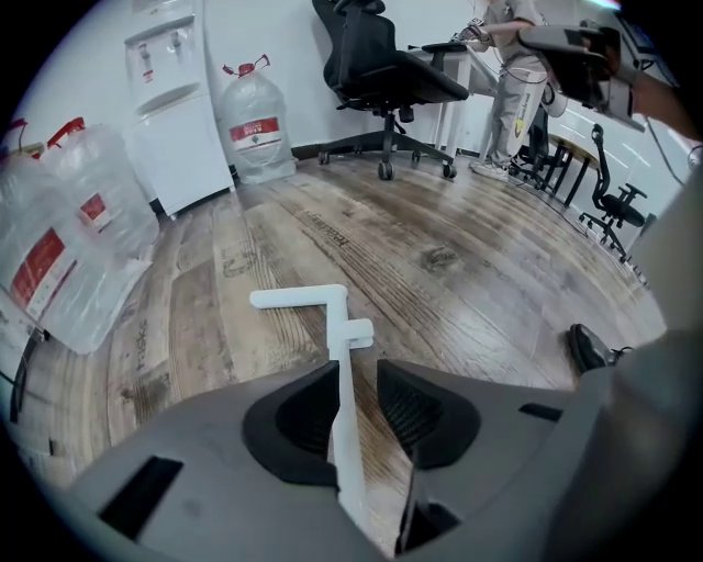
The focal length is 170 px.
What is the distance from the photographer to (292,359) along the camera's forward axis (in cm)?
16.0

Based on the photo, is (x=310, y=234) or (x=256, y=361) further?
(x=310, y=234)

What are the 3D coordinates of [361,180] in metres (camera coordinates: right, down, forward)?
(0.017, -0.358, 0.537)

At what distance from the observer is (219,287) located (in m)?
0.219

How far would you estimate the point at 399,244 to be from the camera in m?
0.293

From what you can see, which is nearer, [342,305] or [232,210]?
[342,305]

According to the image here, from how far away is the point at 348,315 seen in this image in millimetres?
200

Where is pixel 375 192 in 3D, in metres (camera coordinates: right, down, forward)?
(0.054, -0.265, 0.460)

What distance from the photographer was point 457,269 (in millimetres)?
255

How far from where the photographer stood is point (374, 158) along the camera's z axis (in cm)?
83.8

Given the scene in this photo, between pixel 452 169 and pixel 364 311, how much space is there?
80.8cm

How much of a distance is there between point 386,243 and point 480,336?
0.210 m

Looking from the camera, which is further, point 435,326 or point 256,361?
point 435,326

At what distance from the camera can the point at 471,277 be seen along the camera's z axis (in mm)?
245

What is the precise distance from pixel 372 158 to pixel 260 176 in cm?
63.3

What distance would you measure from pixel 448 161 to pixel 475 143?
7.808 feet

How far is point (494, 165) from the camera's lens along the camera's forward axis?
0.870m
